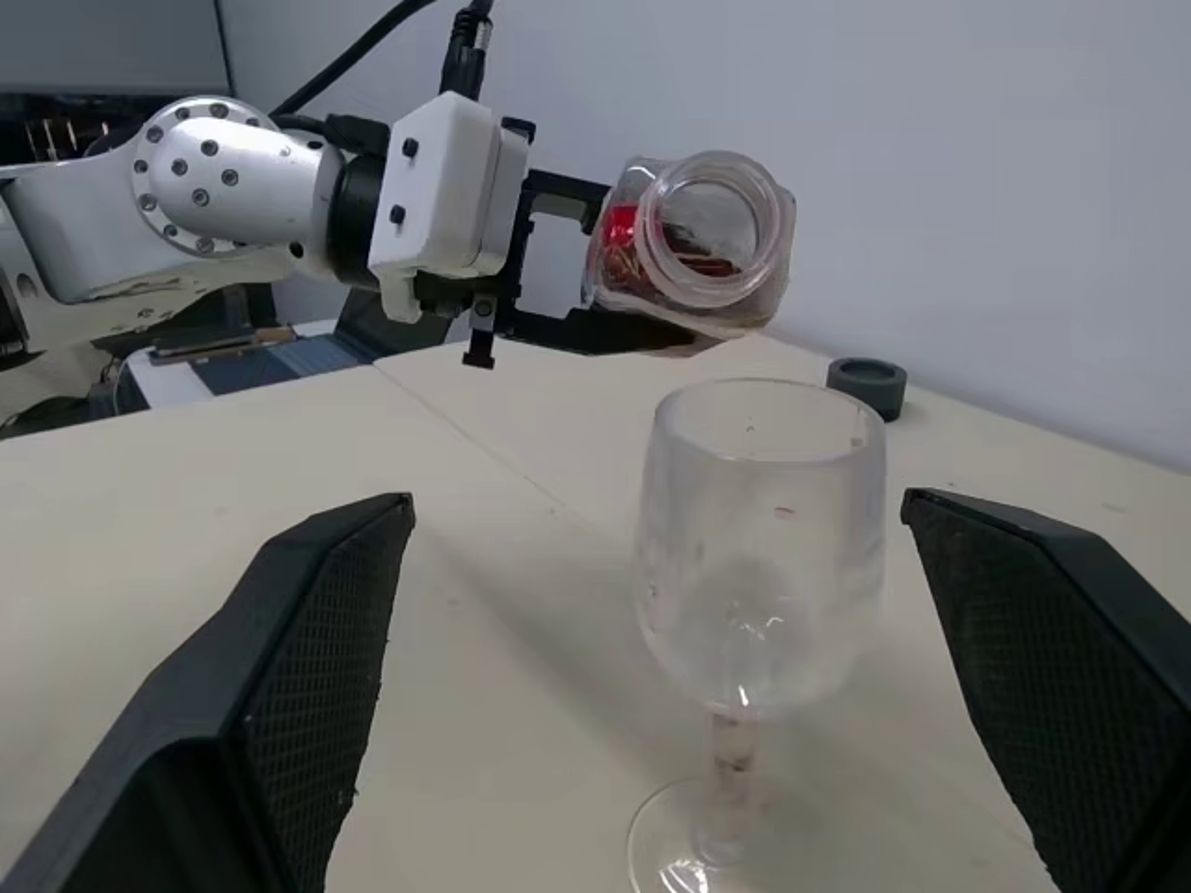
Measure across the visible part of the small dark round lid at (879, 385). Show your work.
Physical size: about 5.9 cm
Edges: (836, 360), (903, 400)
Size in the image = sqrt((903 - 836)^2 + (400 - 360)^2) = 78 px
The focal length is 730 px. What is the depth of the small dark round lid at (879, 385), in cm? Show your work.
Depth = focal length * physical size / size in the image = 730 * 5.9 / 78 = 55.2 cm
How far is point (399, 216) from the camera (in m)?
0.211
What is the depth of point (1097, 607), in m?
0.066
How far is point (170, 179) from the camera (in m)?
0.241
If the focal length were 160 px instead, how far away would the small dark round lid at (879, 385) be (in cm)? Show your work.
Depth = focal length * physical size / size in the image = 160 * 5.9 / 78 = 12.1 cm
